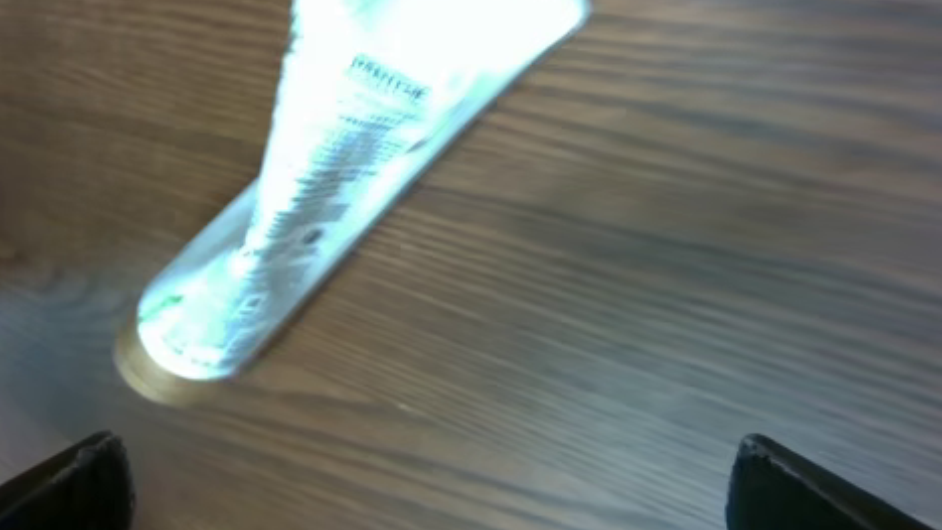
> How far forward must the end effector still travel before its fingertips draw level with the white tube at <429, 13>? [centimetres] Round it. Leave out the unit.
10
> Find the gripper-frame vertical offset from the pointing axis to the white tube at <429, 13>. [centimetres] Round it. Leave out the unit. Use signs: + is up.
5
